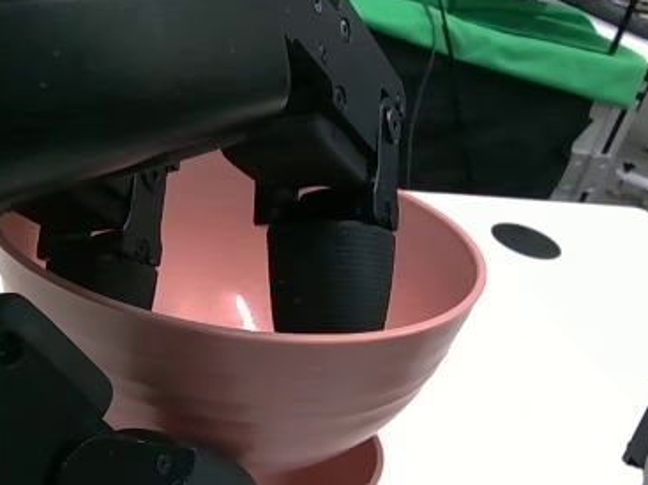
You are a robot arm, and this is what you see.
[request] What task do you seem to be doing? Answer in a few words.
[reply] Handling a pink bowl
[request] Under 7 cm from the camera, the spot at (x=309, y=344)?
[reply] No.
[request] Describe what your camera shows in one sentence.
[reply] Black robotic gripper fingers reach into a pink bowl over a white table, with a green cloth over something dark in the background.
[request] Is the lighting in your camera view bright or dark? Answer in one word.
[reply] Bright
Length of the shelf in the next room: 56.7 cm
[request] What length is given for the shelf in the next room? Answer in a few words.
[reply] 56.7 cm
